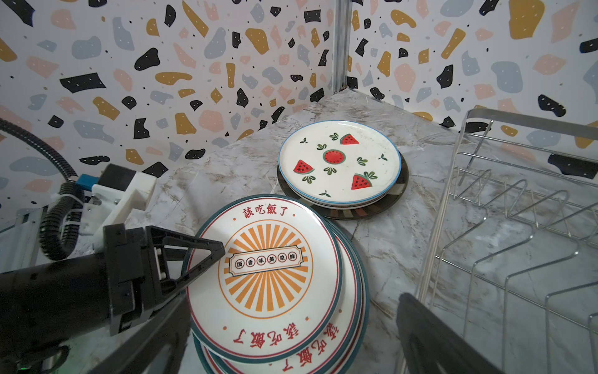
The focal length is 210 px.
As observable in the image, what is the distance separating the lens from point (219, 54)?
0.46m

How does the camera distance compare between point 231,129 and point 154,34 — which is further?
point 231,129

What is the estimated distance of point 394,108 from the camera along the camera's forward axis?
1.740 feet

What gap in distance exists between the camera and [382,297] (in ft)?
0.81

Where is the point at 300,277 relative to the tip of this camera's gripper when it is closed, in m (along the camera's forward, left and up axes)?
(0.147, -0.008, -0.049)

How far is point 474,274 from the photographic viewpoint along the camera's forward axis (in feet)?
0.83

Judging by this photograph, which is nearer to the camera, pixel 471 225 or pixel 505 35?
pixel 471 225

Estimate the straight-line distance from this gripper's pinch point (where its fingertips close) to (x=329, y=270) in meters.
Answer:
0.16

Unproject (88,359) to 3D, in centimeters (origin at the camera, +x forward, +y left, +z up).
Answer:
(23.6, 23.3, -18.4)

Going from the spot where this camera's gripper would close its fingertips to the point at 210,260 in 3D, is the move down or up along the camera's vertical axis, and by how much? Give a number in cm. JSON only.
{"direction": "down", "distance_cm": 2.5}

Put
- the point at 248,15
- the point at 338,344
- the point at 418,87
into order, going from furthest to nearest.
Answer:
the point at 418,87
the point at 248,15
the point at 338,344

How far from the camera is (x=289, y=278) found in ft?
0.79

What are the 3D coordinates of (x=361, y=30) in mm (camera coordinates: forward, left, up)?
(554, -177, 384)

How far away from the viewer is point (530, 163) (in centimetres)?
37.1

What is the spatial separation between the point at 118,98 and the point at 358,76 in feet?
1.94

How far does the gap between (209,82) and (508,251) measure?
59.1 centimetres

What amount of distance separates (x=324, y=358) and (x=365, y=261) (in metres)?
0.12

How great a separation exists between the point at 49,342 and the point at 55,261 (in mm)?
51

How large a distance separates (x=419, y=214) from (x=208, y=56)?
49.7 centimetres

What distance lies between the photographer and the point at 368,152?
1.245 feet

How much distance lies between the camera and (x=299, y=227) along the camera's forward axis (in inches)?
10.89

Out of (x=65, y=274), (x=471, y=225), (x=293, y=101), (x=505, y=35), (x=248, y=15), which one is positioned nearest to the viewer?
(x=65, y=274)

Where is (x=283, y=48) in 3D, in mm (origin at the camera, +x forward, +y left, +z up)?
(531, 28, 325)

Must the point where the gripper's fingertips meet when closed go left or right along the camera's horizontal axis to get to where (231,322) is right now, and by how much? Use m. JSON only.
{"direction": "left", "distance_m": 0.064}

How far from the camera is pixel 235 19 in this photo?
443 millimetres

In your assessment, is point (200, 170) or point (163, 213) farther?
point (200, 170)

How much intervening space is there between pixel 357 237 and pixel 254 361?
0.612 ft
